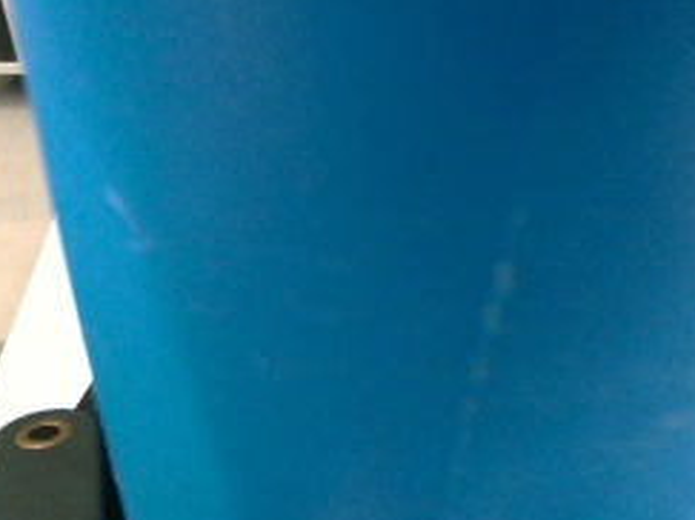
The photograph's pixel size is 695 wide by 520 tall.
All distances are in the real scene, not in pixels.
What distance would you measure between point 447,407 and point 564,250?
1.5cm

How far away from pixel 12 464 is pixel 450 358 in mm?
55

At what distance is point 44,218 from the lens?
144.7cm

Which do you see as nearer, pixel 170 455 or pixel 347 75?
pixel 347 75

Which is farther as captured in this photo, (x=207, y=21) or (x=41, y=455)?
(x=41, y=455)

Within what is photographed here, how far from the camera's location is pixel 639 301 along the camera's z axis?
0.150 ft

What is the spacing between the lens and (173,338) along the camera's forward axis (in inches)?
1.87

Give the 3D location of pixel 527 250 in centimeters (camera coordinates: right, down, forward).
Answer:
(1.2, -0.1, 4.2)

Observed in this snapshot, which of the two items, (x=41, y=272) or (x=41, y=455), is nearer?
(x=41, y=455)

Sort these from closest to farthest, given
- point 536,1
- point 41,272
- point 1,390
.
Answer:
1. point 536,1
2. point 1,390
3. point 41,272

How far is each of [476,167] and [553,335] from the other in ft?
0.050

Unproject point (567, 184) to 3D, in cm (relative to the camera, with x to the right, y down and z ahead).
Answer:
(1.3, -0.5, 4.0)

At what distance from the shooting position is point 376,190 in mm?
39

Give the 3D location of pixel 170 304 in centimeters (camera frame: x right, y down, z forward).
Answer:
(-1.3, 0.3, 4.6)

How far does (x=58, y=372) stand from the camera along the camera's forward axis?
0.702 feet

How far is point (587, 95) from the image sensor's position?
0.037 m

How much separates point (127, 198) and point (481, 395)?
30 mm

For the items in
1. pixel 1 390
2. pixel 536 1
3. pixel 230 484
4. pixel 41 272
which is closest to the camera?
pixel 536 1

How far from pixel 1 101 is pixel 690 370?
231.1 cm

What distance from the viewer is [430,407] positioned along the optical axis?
1.94 inches

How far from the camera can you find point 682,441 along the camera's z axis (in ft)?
0.184

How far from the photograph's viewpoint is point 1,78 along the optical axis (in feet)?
6.951
